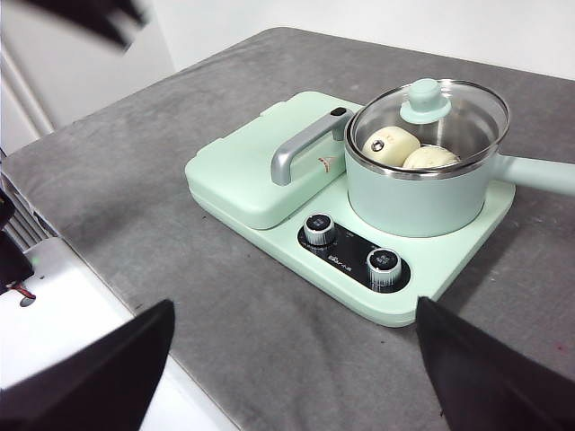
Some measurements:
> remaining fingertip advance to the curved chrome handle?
36.2 centimetres.
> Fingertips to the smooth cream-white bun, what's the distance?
35.2 centimetres.
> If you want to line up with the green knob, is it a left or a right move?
Right.
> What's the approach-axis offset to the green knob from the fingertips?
29.3 centimetres.
